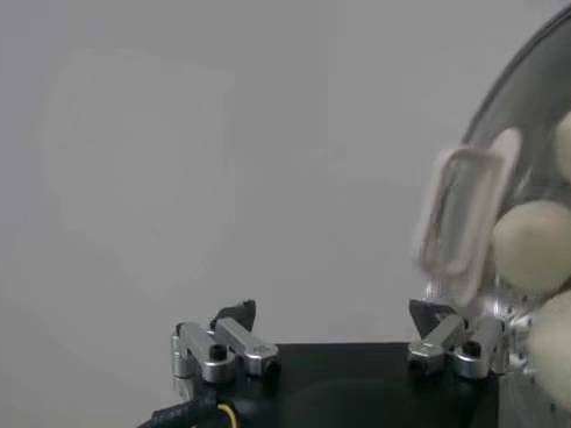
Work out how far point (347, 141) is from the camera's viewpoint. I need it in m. ~0.544 m.
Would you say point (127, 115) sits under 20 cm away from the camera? No.
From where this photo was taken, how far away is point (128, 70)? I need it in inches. ~21.8 in.
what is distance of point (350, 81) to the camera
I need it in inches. ~21.1 in.
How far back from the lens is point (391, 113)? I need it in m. ~0.536 m.
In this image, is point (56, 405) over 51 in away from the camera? No.
